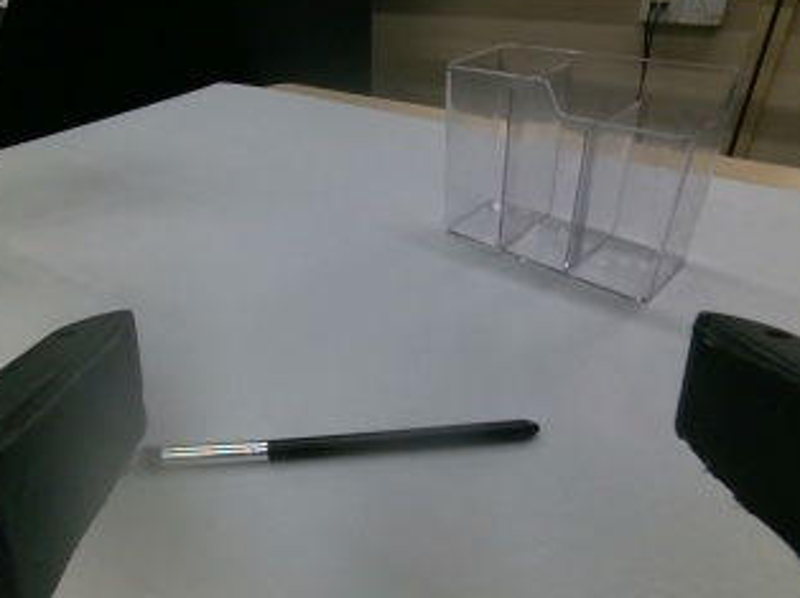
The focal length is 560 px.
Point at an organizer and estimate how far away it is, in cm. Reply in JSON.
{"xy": [587, 131], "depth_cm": 25.2}
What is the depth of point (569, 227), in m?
0.282
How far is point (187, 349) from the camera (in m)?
0.268
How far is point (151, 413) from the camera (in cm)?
23.4
